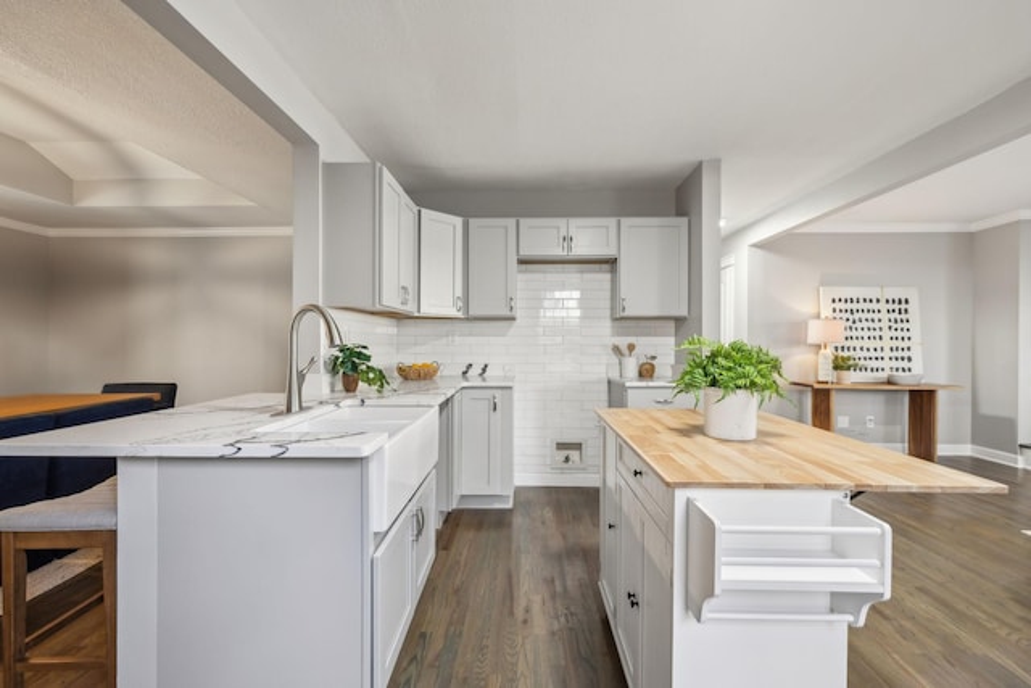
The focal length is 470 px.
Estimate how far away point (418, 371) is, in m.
3.670
